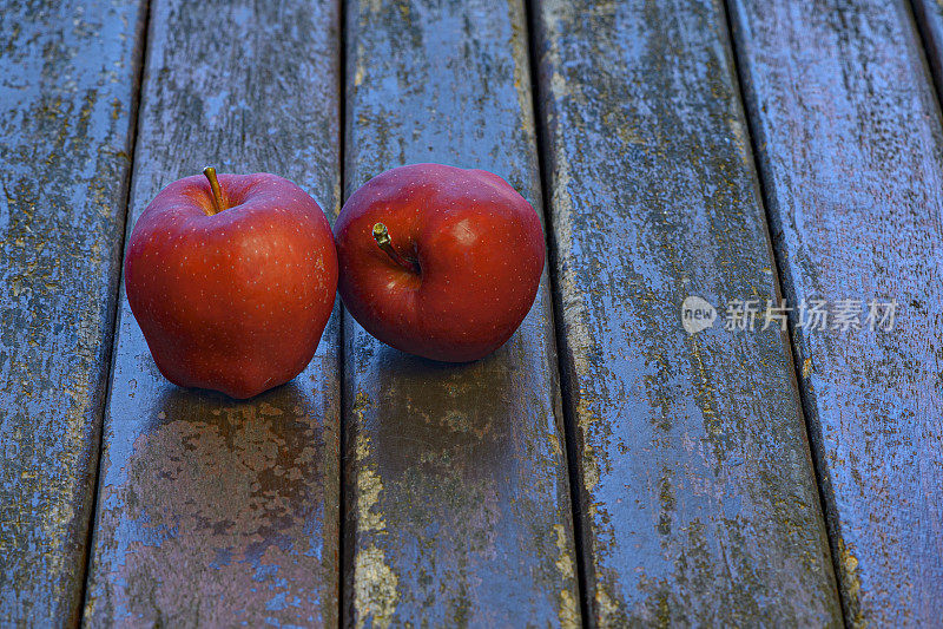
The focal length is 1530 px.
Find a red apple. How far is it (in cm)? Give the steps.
Location: (231, 281)
Endpoints: (229, 394), (233, 175)
Size in pixels = √((233 − 229)² + (394 − 175)²) = 219 px
Actual size ≈ 7.5 cm
Distance = focal length × actual size / size in pixels = 1530 × 7.5 / 219 = 52.4 cm
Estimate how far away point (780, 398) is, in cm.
56.5
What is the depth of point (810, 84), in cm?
70.0
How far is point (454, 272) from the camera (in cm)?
53.2
